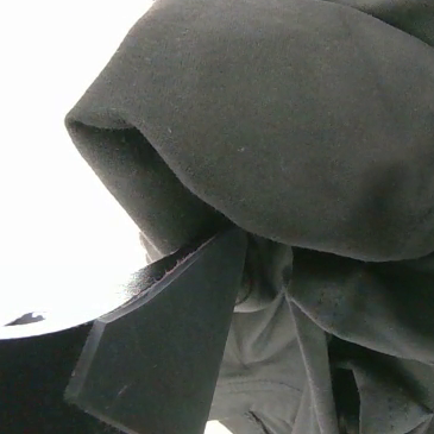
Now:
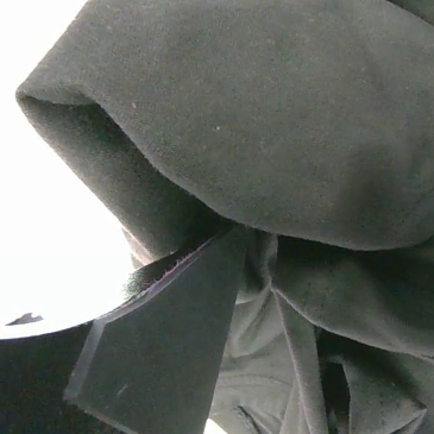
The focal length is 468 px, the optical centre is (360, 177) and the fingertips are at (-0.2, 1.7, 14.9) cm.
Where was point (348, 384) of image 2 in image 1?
[359, 389]
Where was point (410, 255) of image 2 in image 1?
[418, 267]
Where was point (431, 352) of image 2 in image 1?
out of view
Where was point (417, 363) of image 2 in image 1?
[425, 369]
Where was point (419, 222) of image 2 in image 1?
[425, 235]
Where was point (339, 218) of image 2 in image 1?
[351, 231]
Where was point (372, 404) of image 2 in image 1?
[381, 409]
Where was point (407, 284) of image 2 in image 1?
[415, 294]
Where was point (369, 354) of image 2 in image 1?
[378, 361]
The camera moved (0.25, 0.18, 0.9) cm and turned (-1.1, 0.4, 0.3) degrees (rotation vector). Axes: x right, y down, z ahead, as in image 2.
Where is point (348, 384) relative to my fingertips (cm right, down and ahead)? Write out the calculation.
In image 1: (359, 389)
Lens distortion: small
Without the rotation = (359, 389) rotated by (1.1, -0.4, -0.3) degrees = (357, 378)
Disparity in x = 357 - 348 = 9 px, too small to triangulate
Estimated depth ≈ 16.0 cm
Right of the camera = (x - centre x) · depth / focal length = (348 - 360) · 16.0 / 468 = -0.4 cm
Down from the camera = (y - centre y) · depth / focal length = (384 - 177) · 16.0 / 468 = 7.1 cm
From the fingertips = (right, down, depth) - fingertips = (-0.4, 7.1, 16.0) - (-0.2, 1.7, 14.9) = (-0.2, 5.4, 1.1) cm
Between the fingers? no
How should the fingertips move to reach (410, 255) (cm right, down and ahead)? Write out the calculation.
In image 1: (418, 267)
Lens distortion: small
Without the rotation = (418, 267) rotated by (1.1, -0.4, -0.3) degrees = (415, 257)
Disparity in x = 415 - 410 = 5 px, too small to triangulate
Estimated depth ≈ 14.8 cm
Right of the camera = (x - centre x) · depth / focal length = (410 - 360) · 14.8 / 468 = 1.6 cm
Down from the camera = (y - centre y) · depth / focal length = (255 - 177) · 14.8 / 468 = 2.5 cm
From the fingertips = (right, down, depth) - fingertips = (1.6, 2.5, 14.8) - (-0.2, 1.7, 14.9) = (1.8, 0.8, -0.1) cm
Between the fingers? yes
